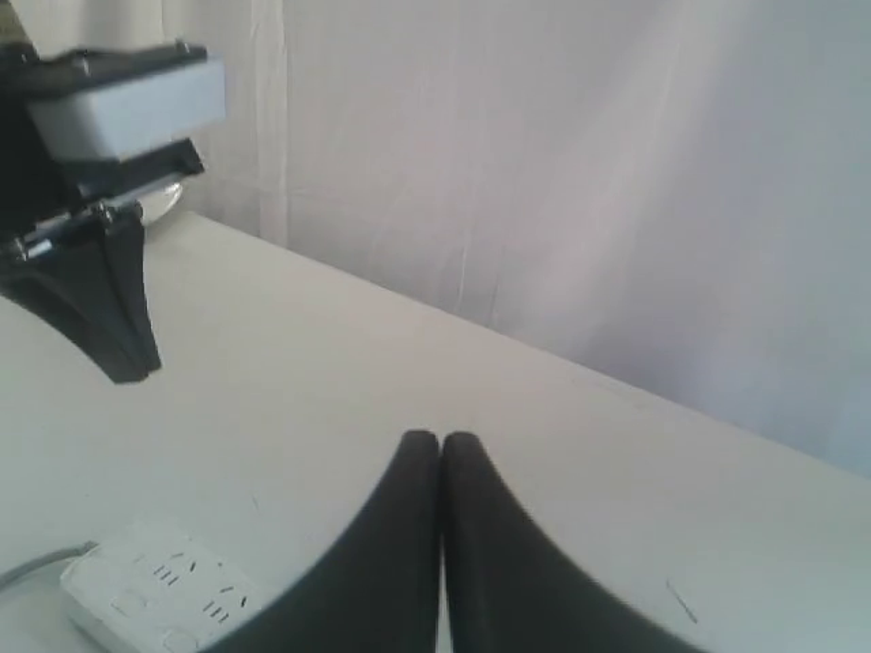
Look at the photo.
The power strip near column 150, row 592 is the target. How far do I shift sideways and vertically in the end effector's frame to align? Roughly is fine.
16 cm left / 23 cm down
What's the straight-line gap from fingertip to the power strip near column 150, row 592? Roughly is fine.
35 cm
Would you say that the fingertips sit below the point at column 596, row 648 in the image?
no
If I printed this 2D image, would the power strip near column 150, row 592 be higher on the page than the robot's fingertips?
no
